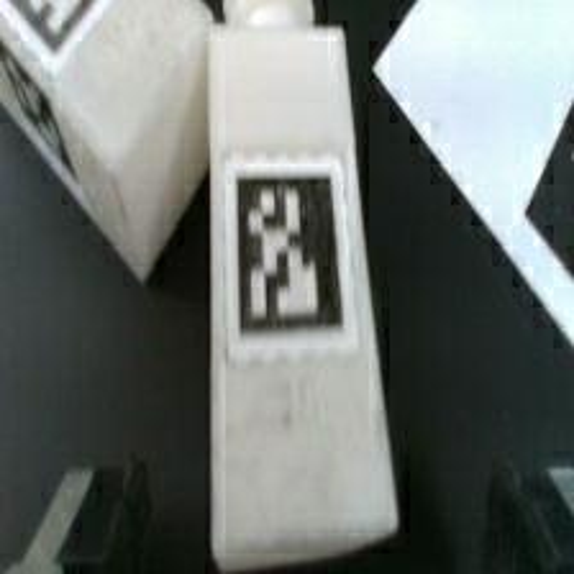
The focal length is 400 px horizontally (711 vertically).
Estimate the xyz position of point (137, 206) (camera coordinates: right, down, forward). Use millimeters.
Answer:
(-34, -9, 89)

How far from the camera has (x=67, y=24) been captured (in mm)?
86

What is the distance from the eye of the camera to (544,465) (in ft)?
0.347

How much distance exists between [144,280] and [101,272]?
11mm

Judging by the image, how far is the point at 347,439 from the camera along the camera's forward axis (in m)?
0.070

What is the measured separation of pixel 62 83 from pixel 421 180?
0.095 metres

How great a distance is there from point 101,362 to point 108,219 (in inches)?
0.78

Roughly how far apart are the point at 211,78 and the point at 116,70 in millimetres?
19

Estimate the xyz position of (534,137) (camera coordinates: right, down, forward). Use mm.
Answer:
(79, -27, 133)

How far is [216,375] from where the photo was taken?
71mm

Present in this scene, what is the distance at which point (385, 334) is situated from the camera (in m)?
0.109

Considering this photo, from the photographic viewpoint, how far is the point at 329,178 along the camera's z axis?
0.276ft

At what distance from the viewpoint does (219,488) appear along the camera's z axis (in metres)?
0.066

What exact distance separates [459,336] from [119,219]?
0.292ft

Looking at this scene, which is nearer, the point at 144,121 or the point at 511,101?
the point at 144,121

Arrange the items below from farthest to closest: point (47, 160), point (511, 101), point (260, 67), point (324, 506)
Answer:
1. point (511, 101)
2. point (47, 160)
3. point (260, 67)
4. point (324, 506)

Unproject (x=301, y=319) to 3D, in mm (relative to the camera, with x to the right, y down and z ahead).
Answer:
(2, 4, 75)

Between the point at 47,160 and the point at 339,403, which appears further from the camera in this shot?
the point at 47,160

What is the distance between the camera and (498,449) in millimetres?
105

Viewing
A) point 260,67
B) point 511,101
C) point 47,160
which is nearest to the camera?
point 260,67

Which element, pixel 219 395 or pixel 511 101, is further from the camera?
pixel 511 101

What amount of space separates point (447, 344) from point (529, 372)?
0.077 ft

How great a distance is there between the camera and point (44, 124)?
98 millimetres
